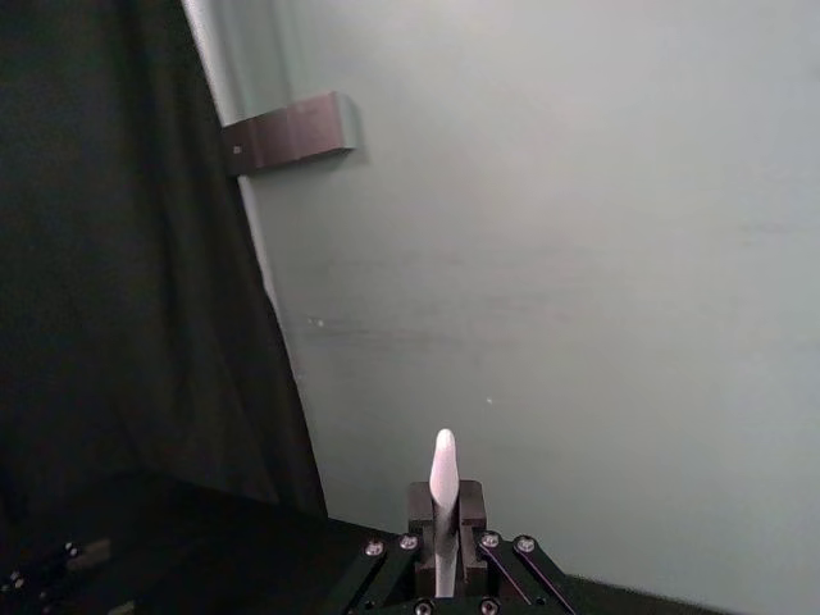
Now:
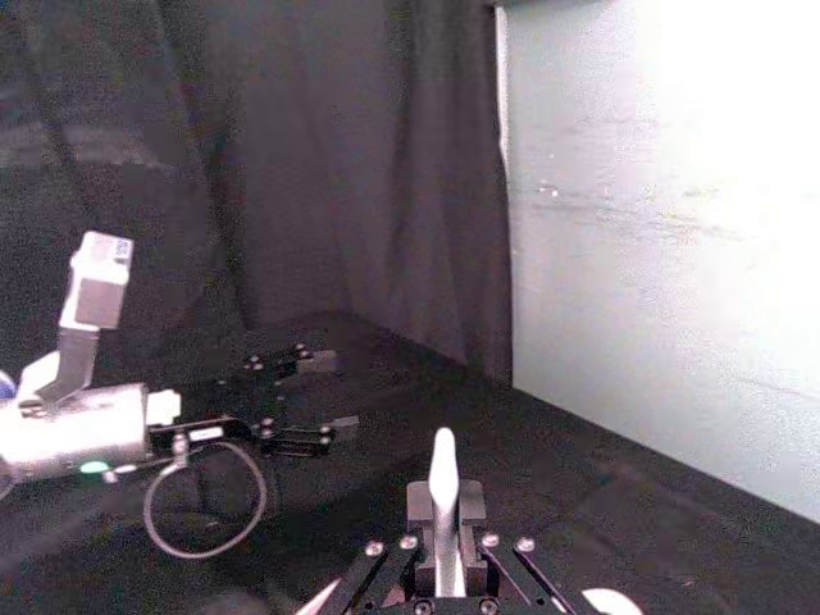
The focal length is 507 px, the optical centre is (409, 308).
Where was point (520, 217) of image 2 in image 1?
[297, 345]
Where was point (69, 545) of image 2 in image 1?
out of view
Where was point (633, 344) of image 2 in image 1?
[410, 439]
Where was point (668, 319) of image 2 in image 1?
[429, 414]
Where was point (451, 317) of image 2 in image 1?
[250, 449]
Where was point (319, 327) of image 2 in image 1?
[105, 498]
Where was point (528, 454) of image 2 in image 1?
[313, 579]
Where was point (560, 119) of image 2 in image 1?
[311, 262]
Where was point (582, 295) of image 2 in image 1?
[362, 405]
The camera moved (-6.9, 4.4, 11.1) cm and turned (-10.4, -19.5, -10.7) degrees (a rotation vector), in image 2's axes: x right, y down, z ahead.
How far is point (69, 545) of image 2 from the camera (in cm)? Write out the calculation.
Same point in image 1: out of view, so can't triangulate
Estimated depth: about 42.8 cm
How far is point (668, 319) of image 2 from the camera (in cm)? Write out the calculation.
Same point in image 1: (429, 414)
Lens distortion: small
Without the rotation = (429, 414) rotated by (10.4, 19.5, 10.7) degrees = (595, 343)
Shift in x = 595 - 668 = -73 px
Pixels from centre = 595 - 409 = 186 px
Depth = (focal length * move right - pixels from centre * move ahead) / shift = (507 * (-6.9) - 186 * 11.1) / (-73) = (-3498.3 - 2064.6) / (-73) = -5562.9 / (-73) = 76.2 cm
